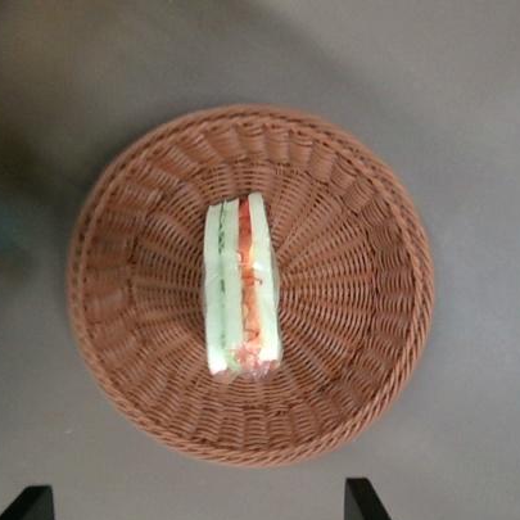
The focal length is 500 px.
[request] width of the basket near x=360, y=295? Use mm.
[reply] Side to side, the width of the basket near x=360, y=295 is about 294 millimetres.
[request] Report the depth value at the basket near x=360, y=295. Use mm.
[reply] Along the camera's viewing axis, the basket near x=360, y=295 is 437 millimetres out.
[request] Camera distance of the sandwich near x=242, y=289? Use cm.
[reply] The camera is separated from the sandwich near x=242, y=289 by 35.5 centimetres.
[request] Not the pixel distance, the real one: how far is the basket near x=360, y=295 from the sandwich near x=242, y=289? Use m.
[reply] distance from the basket near x=360, y=295 to the sandwich near x=242, y=289 is roughly 0.128 metres
